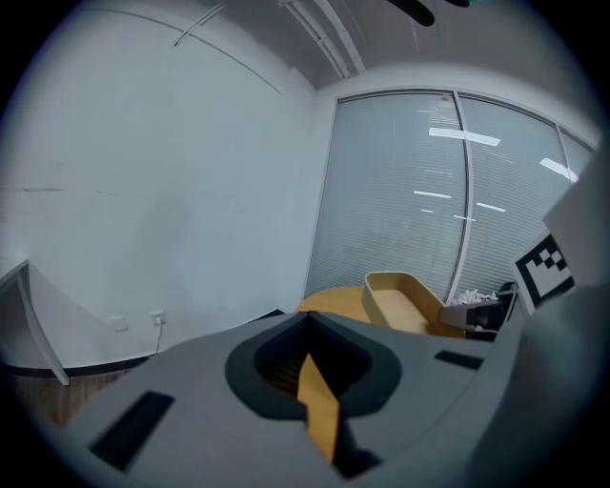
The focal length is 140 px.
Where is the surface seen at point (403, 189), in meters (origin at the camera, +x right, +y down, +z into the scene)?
(0.629, -0.358, 0.792)

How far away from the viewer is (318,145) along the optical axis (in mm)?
1081

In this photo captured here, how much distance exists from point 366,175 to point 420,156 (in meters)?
0.399

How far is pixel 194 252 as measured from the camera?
0.674 meters

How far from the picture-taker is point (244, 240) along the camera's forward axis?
0.909m

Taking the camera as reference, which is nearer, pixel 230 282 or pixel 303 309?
pixel 303 309

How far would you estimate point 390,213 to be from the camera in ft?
2.779

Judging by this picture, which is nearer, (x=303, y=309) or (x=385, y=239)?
(x=303, y=309)

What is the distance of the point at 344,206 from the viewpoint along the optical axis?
3.327 feet

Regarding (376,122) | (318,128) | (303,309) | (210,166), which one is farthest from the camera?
(318,128)

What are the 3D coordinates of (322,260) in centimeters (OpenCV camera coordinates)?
(12.9, 12.8, 111.6)

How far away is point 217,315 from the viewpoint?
0.851 m

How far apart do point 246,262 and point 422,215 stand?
1195 millimetres

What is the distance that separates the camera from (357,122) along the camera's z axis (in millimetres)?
915

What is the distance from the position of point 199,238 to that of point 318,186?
2.978ft

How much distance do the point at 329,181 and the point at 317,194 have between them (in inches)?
5.54

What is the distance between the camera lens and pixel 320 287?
112.5 centimetres

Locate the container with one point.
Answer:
(401, 299)
